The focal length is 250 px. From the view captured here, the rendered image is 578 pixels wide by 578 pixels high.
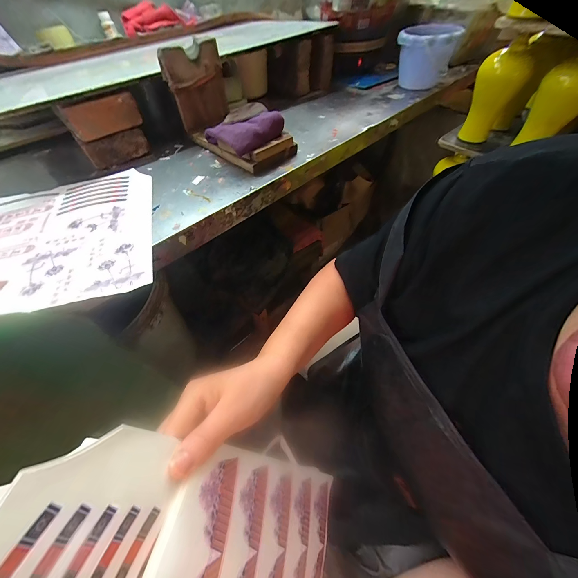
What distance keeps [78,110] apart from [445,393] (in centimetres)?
66.2

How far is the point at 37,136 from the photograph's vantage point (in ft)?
1.882

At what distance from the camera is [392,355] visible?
0.254 m

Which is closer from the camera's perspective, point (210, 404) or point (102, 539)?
point (102, 539)

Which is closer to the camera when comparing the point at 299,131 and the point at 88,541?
the point at 88,541

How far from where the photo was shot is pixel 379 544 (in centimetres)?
36.7

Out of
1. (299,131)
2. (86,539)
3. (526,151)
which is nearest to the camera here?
(86,539)

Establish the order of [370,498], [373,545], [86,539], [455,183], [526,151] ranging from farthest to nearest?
1. [370,498]
2. [373,545]
3. [455,183]
4. [526,151]
5. [86,539]

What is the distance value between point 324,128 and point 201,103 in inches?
10.76

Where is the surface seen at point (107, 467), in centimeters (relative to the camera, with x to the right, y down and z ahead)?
(-11.8, 11.6, 16.1)

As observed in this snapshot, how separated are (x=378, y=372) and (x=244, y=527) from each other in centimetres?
19.6

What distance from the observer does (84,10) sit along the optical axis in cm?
74.7

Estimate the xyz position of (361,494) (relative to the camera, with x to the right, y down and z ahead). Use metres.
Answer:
(0.124, 0.353, 0.427)

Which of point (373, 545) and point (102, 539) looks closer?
point (102, 539)

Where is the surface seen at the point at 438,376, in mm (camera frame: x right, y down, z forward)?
(134, 79, 223)

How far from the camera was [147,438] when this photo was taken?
0.604 feet

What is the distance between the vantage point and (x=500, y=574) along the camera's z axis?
8.06 inches

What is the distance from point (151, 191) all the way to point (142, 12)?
2.766 feet

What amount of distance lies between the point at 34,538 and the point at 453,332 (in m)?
0.299

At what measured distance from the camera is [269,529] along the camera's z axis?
245mm

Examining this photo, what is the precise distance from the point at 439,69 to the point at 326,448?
107.5 centimetres

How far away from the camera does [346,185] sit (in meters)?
0.870

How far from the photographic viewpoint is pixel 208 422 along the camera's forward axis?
212mm
